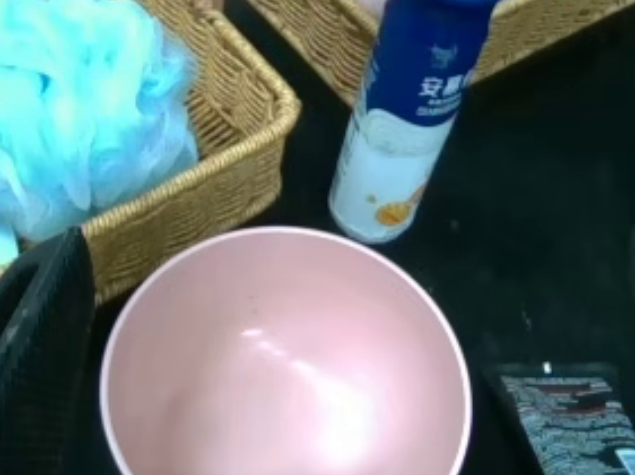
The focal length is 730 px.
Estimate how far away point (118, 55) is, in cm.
32.7
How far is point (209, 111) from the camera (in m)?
0.441
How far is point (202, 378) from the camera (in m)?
0.345
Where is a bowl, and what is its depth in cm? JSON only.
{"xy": [283, 399], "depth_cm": 35.2}
